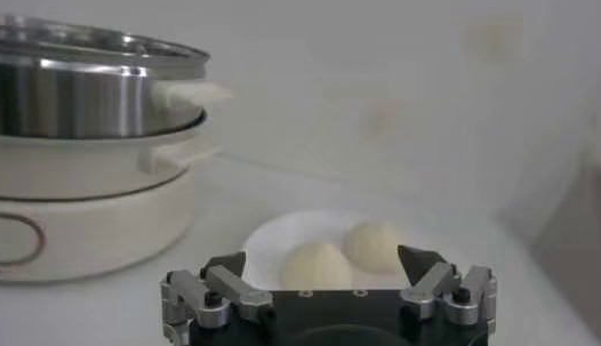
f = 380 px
### From where the camera sits, does the spot at (45, 143) lie nearer than the spot at (407, 214)? Yes or no?
Yes.

### Depth estimate for the spot at (287, 120), please. Use millimeters. Leave out the unit.
715

### depth of the spot at (235, 183)
Use millimeters. Leave out the unit.
658

### Check whether the distance from the camera to the spot at (310, 184) exceeds 410 mm. Yes or no?
Yes.

### Please report the distance between the lens and the spot at (542, 136). Use millimeters. Leave out the unit.
631

### The spot at (451, 198) — depth in millimeters? Leave out the unit.
688

### Give the 3D distance separating the spot at (235, 183) and the spot at (287, 120). Use millimeters. Leave out the unit.
157

